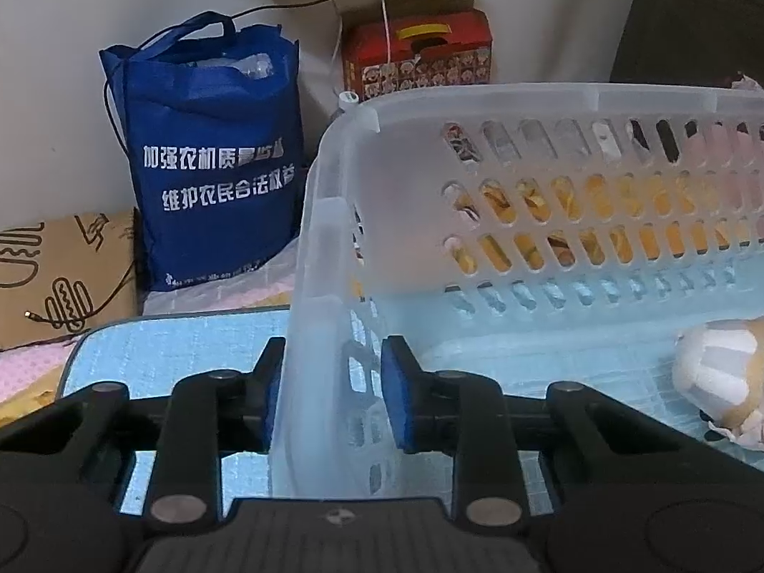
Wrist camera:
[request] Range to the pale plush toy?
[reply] approx. 15 centimeters
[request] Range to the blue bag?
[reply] approx. 67 centimeters
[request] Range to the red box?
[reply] approx. 85 centimeters
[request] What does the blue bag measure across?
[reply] approx. 24 centimeters
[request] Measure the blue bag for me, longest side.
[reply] approx. 38 centimeters
